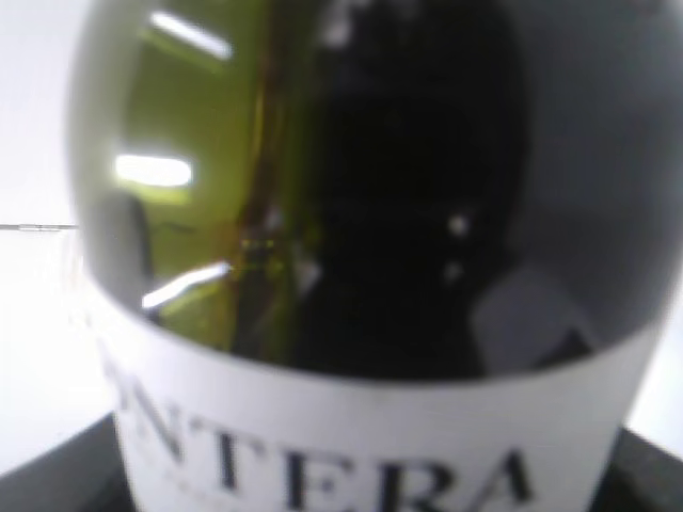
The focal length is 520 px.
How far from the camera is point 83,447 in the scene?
76 millimetres

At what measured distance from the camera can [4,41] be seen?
28.7 centimetres

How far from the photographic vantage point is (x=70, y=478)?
6.8 cm

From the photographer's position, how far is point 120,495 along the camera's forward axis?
0.220 feet

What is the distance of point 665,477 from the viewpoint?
0.068 metres

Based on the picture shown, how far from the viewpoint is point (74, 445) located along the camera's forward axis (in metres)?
0.077
